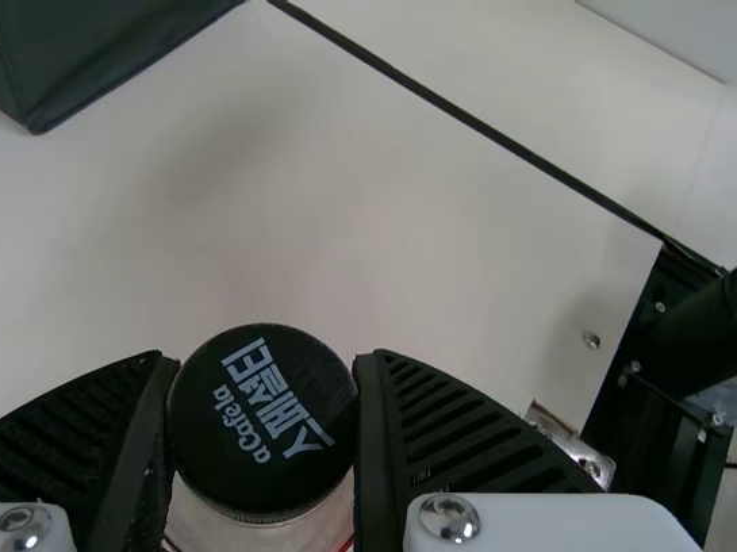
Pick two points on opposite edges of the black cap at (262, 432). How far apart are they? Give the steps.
Actual size ≈ 4.0 cm
Edge pixels: (262, 324), (262, 517)
Apparent size = 517 - 324 = 193 px
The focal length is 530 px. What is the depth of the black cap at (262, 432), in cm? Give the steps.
Distance = focal length · actual size / apparent size = 530 · 4.0 / 193 = 11.0 cm
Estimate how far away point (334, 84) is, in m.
0.49
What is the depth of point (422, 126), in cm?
48.7
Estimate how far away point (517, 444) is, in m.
0.09
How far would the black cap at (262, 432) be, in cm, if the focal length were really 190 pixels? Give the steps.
Distance = focal length · actual size / apparent size = 190 · 4.0 / 193 = 3.9 cm
